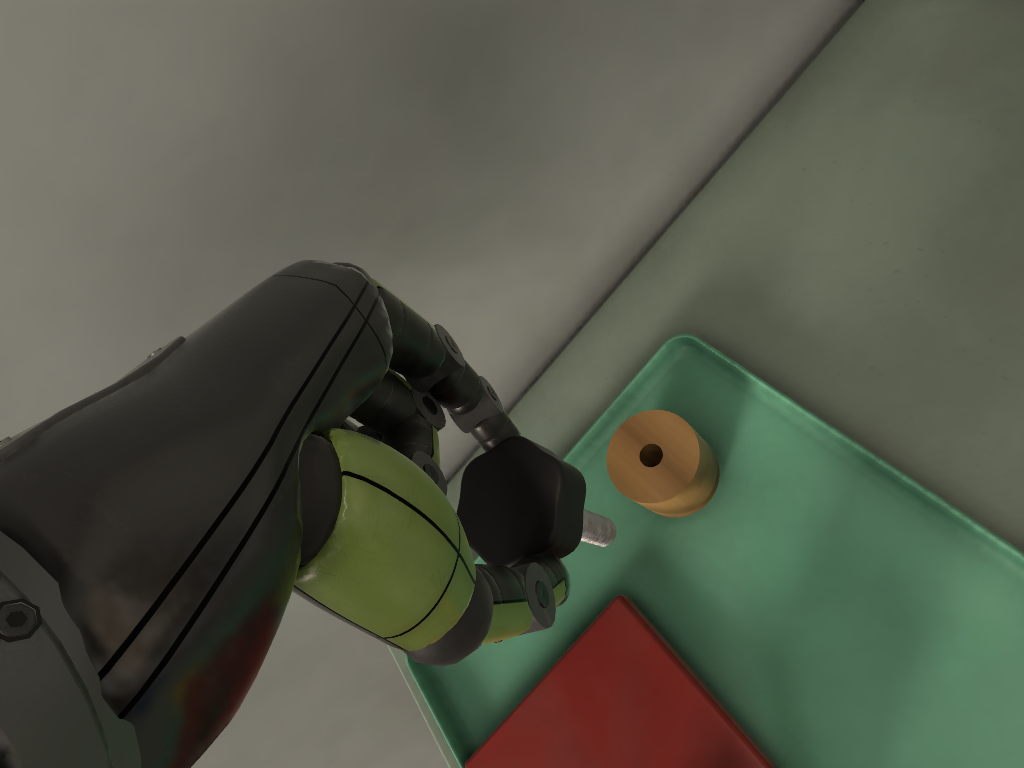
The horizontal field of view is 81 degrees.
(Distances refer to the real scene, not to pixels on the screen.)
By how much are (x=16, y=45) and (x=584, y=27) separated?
24.0 centimetres

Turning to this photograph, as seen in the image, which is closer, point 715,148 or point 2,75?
point 2,75

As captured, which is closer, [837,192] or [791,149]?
[837,192]

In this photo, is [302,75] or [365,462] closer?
[365,462]

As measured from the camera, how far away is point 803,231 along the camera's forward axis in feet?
1.208

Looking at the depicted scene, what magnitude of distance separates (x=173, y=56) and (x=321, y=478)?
208 mm

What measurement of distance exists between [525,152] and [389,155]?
8.1 cm

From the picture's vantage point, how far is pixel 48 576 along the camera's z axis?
0.203ft

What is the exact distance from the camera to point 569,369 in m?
0.425

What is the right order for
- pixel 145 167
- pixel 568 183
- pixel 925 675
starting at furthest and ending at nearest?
pixel 568 183 → pixel 925 675 → pixel 145 167

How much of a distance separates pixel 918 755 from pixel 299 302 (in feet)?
1.007

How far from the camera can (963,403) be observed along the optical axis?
29.2 cm

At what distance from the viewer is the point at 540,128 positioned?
32.6cm

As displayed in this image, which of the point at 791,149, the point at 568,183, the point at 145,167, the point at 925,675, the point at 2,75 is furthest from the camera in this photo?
the point at 791,149

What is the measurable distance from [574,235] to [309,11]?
0.199m

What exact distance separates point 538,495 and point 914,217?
0.974ft

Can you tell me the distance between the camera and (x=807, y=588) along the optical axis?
0.969ft

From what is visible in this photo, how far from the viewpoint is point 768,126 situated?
0.409m

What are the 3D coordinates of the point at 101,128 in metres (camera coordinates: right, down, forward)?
(-0.151, -0.094, 0.220)

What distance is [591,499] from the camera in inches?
14.76

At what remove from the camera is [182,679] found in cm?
6.7

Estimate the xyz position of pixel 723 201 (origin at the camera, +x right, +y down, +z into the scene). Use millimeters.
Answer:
(144, -125, 407)

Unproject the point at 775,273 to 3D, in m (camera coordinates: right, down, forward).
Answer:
(0.163, -0.068, 0.368)
